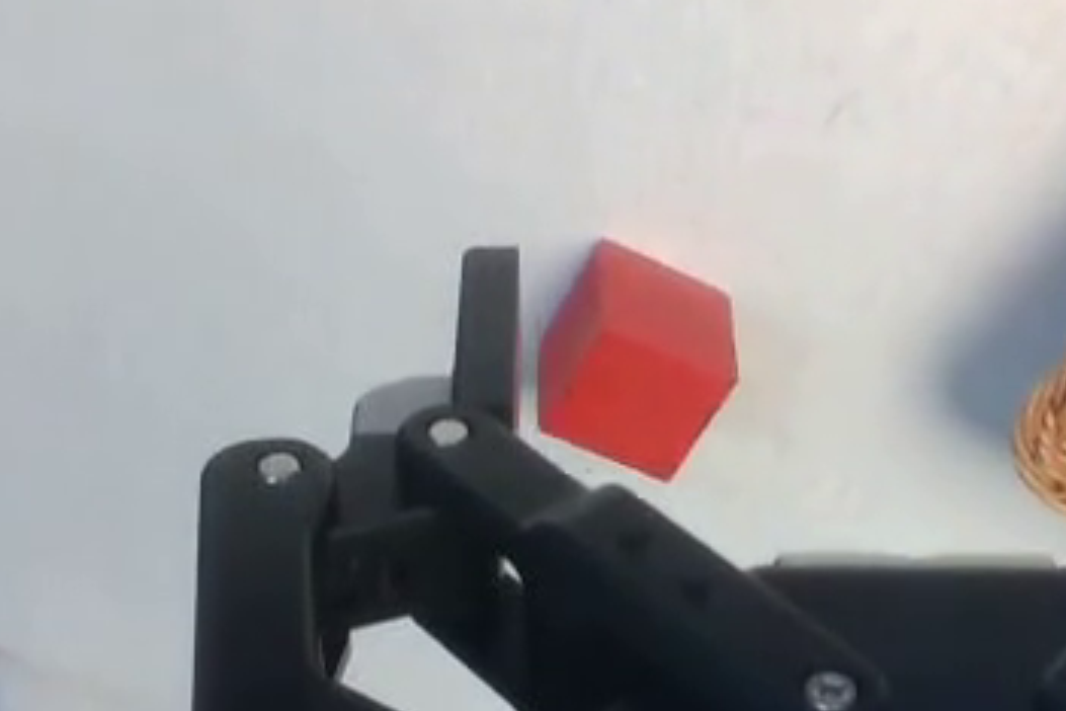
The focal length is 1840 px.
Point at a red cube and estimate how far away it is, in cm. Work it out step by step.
Location: (636, 353)
Opposite edges: (596, 454), (678, 271)
Size in the image = √((678 − 596)² + (454 − 271)²) = 201 px
Actual size ≈ 6.8 cm
Depth = focal length × actual size / size in the image = 1840 × 6.8 / 201 = 62.2 cm
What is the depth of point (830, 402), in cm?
65.9
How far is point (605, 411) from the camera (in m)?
0.598
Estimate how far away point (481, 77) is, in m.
0.574
